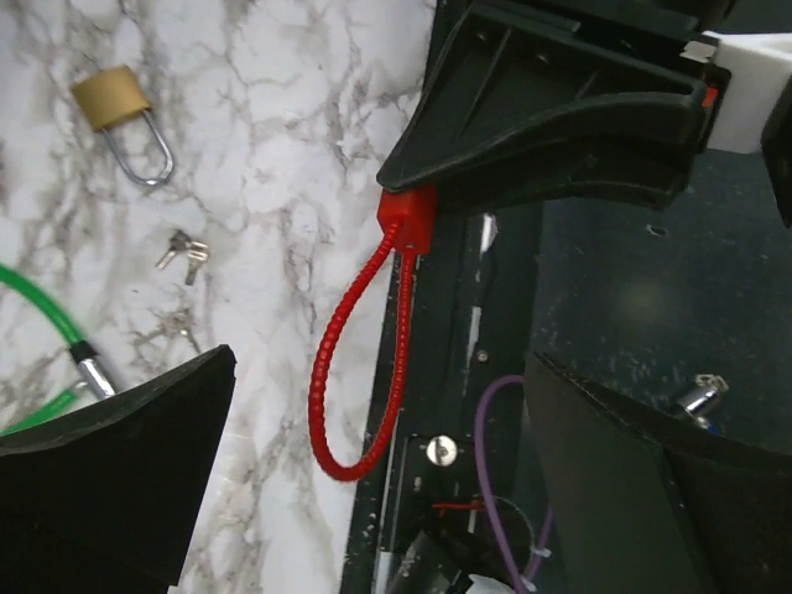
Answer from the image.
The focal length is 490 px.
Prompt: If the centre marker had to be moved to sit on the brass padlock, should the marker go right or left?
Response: Left

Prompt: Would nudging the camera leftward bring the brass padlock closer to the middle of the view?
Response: Yes

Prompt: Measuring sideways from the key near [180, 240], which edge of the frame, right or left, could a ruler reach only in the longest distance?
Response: Right

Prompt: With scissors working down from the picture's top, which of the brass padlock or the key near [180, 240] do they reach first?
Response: The brass padlock

